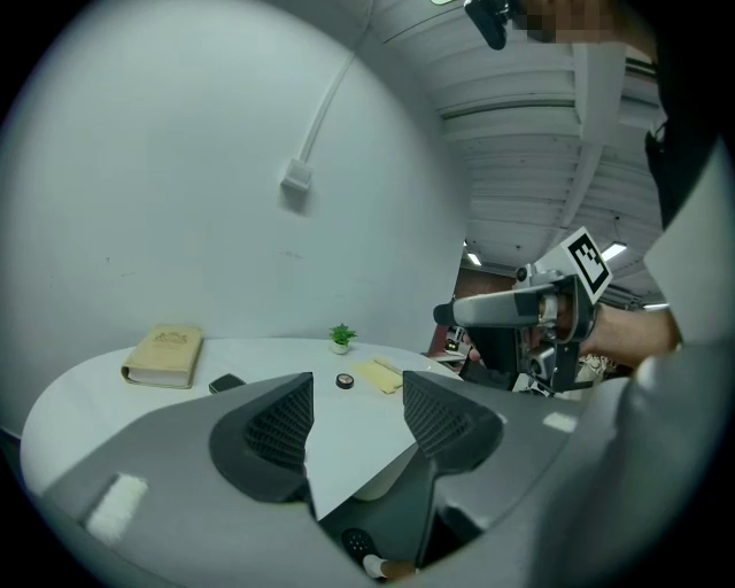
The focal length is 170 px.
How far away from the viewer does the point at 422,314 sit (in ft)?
4.734

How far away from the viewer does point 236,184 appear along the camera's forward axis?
398 mm

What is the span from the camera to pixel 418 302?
1347mm

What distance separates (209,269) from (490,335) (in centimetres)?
64.6

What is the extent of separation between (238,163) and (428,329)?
180.8cm

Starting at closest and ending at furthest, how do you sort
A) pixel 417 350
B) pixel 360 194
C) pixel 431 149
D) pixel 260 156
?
pixel 260 156 → pixel 360 194 → pixel 431 149 → pixel 417 350

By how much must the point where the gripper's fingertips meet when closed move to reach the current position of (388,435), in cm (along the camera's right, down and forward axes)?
(4.6, 25.3, 18.9)

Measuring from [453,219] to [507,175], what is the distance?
109.1 centimetres

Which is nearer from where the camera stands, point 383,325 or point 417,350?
point 383,325

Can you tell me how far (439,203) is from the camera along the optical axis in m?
1.266

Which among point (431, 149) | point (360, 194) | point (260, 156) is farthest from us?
point (431, 149)

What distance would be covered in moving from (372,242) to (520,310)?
31.01 inches

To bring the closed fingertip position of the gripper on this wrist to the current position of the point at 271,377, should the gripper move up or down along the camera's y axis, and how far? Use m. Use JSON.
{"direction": "down", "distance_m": 0.171}

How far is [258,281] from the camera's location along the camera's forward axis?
0.524m

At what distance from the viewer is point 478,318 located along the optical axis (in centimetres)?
12.4

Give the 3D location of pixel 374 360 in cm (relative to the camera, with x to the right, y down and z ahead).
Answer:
(4.4, 26.1, 62.0)

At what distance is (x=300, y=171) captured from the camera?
481 millimetres

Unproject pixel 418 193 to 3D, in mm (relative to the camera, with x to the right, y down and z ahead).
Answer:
(368, -648, 1034)

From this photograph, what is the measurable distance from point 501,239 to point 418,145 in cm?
393.0

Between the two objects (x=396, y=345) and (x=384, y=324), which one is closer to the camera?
(x=384, y=324)

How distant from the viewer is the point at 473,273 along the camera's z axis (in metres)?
5.397

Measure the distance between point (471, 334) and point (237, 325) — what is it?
0.635m

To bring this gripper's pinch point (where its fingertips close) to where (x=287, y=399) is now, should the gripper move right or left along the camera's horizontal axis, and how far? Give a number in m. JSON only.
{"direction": "left", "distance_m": 0.042}

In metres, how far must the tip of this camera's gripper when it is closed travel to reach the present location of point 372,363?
0.524

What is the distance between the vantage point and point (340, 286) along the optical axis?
77.0 centimetres

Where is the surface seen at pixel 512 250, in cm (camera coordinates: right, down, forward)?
(406.9, -108.3, 378.7)

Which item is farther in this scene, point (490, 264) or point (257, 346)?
point (490, 264)
